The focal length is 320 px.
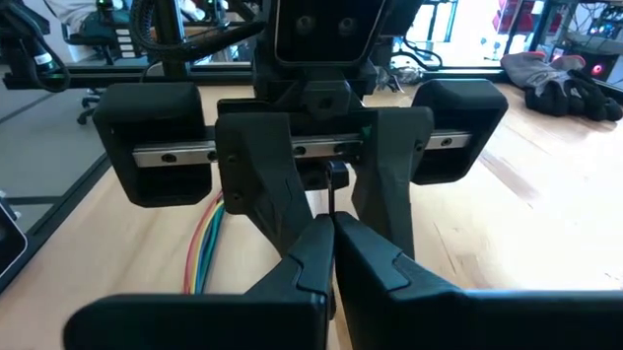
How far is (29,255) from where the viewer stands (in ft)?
0.677

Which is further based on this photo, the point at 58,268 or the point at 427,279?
the point at 58,268

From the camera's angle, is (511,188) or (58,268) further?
(511,188)

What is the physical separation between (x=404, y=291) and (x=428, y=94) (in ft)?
0.451

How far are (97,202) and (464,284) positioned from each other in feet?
0.920

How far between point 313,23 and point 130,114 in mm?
84

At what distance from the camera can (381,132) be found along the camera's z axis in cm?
14.6

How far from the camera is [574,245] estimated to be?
0.222 m

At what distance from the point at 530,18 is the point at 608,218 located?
377.1cm

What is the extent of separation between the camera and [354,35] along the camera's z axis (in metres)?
0.144

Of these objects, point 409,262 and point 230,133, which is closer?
point 409,262

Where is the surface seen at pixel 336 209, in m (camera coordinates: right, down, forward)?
(0.021, 0.029, 0.266)

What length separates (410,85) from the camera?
1.741ft

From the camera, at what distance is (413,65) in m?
0.553

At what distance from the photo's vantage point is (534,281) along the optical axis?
196 millimetres

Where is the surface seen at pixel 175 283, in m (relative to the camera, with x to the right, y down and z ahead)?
(-0.084, 0.067, 0.197)

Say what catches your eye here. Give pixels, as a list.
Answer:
- thin dark strand (332, 199)

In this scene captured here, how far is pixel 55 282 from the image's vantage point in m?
0.195
